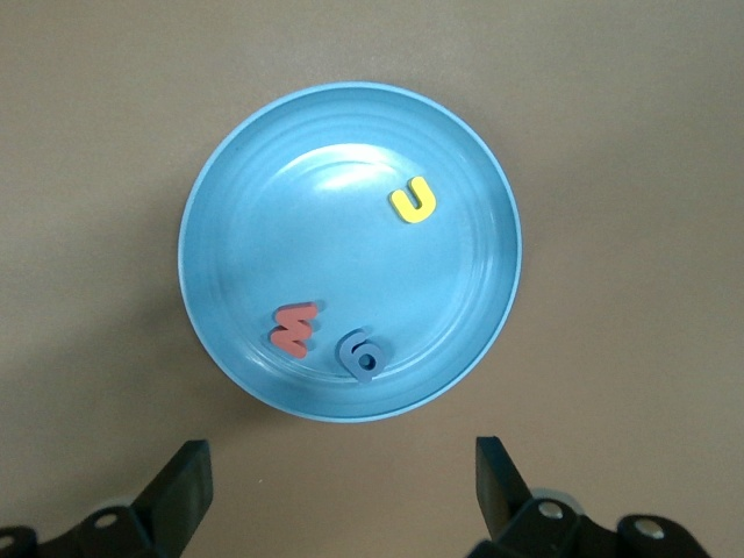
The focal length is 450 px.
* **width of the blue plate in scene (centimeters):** 19
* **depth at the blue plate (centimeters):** 27
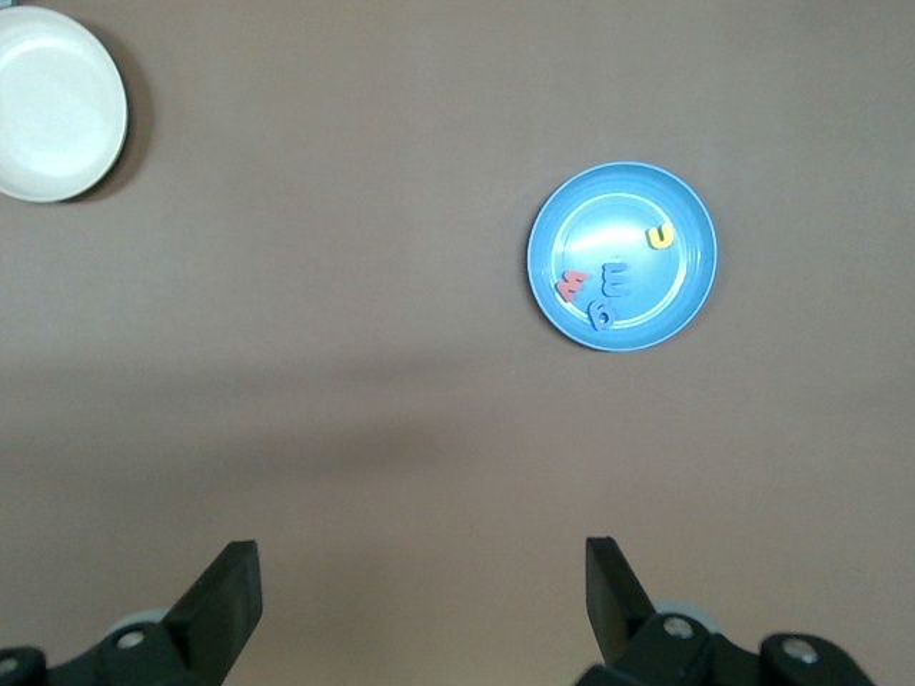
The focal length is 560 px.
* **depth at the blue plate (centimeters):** 60
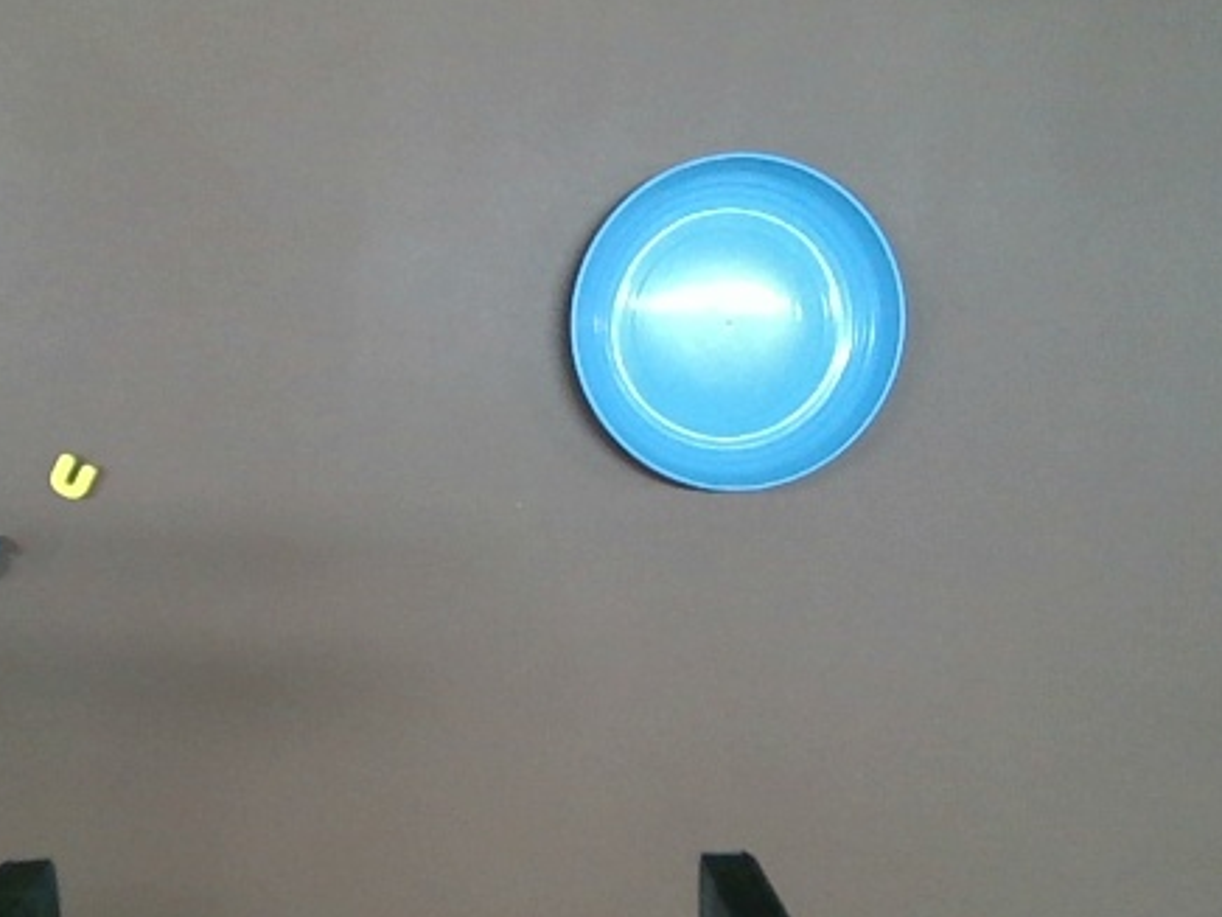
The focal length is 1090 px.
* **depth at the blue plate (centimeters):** 66
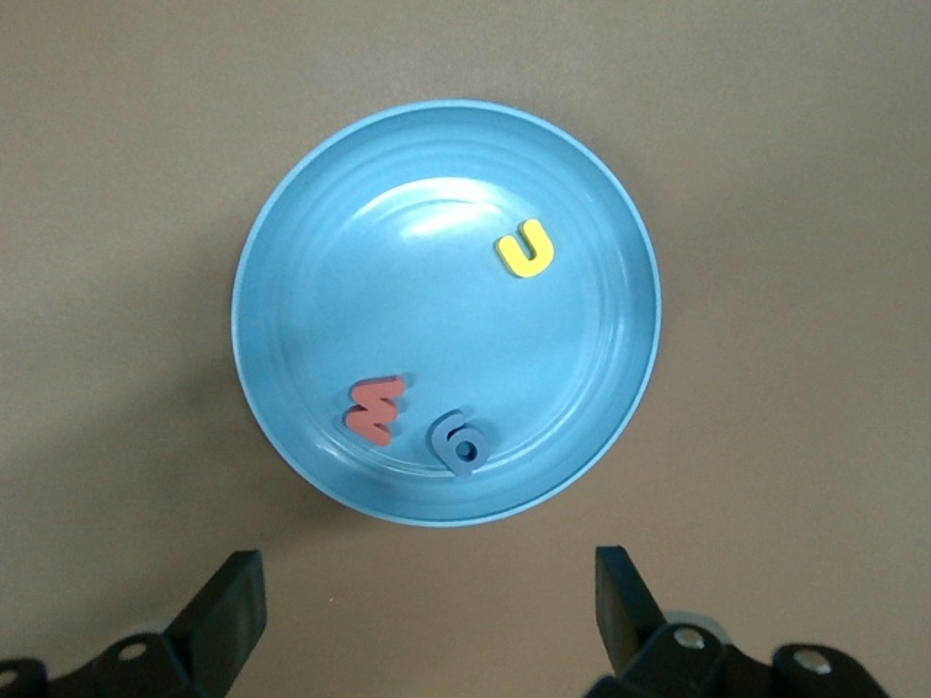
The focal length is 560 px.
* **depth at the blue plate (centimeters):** 27
